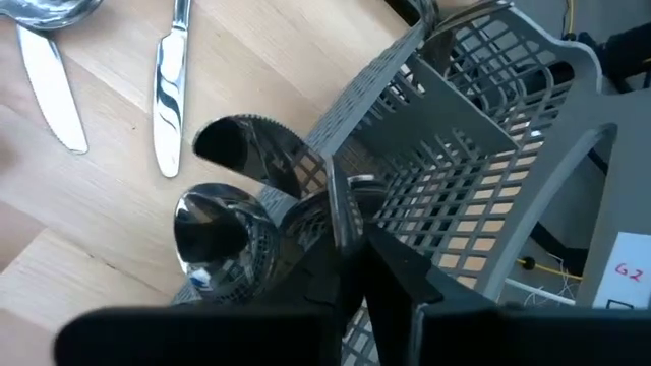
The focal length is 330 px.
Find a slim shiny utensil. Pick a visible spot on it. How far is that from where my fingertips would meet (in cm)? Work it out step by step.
Where the fingertips would meet: at (356, 236), depth: about 10.9 cm
Slim shiny utensil: at (245, 141), depth: about 10.2 cm
Ahead = object depth - fingertip depth = 10.2 - 10.9 = -0.7 cm
Right of the fingertips: about -3.5 cm
Down from the fingertips: about -3.0 cm
Distance = sqrt(ahead^2 + right^2 + down^2) = sqrt((-0.7)^2 + (-3.5)^2 + (-3.0)^2) = 4.7 cm
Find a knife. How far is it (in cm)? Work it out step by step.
Position in the image: (42, 57)
Opposite edges: (33, 31), (70, 151)
Size in pixels = sqrt((70 - 33)^2 + (151 - 31)^2) = 126 px
Real size: about 7.9 cm
Depth = focal length * real size / size in pixels = 330 * 7.9 / 126 = 20.7 cm
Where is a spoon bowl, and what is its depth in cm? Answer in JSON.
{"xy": [39, 16], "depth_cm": 20.0}
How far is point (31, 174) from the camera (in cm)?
20.2
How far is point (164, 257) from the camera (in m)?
0.225
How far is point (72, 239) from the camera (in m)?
0.206
